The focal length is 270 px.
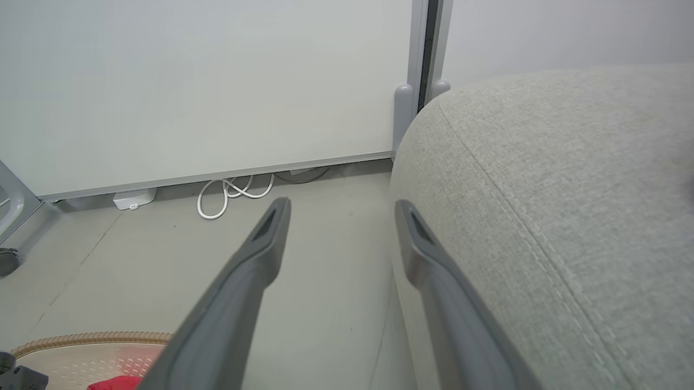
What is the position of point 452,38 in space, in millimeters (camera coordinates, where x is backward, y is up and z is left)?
(-516, 305, -213)

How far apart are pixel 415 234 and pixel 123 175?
791 mm

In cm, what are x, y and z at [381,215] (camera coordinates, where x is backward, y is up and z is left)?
(-62.0, -5.3, -8.7)

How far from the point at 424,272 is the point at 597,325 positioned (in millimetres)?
86

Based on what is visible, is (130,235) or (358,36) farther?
(130,235)

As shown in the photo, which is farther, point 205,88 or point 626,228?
point 205,88

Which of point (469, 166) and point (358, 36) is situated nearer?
point (469, 166)

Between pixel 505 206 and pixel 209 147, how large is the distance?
24.52 inches

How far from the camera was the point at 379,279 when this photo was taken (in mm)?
500

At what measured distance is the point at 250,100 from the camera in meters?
0.55

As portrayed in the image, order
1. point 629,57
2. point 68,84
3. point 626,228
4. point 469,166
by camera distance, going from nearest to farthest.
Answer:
point 626,228 < point 469,166 < point 68,84 < point 629,57

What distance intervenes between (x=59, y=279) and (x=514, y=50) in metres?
1.09

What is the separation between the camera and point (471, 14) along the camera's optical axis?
0.49 meters

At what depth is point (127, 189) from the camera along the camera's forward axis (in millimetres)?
664

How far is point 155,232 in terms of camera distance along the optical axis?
62.9 centimetres

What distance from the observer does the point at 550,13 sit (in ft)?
1.62

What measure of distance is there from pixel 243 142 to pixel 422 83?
0.43 meters

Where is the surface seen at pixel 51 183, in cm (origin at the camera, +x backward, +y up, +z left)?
(-62.7, 2.3, 73.4)

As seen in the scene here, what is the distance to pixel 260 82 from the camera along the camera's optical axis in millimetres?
531

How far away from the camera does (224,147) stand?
616 millimetres

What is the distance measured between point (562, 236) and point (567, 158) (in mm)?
58

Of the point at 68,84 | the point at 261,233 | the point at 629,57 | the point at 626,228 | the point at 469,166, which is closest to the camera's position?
the point at 261,233

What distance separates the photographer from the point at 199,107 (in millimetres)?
550
